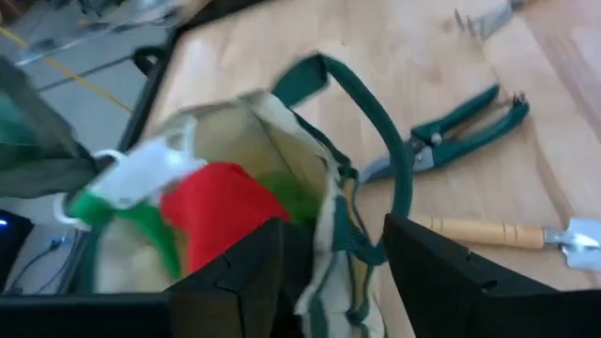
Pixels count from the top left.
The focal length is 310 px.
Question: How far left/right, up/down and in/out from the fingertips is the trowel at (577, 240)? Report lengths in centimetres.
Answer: right: 17.3, down: 5.6, forward: 7.8

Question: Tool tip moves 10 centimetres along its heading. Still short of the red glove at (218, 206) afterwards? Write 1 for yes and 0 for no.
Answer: 0

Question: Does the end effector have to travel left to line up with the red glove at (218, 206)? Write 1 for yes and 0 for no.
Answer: 1

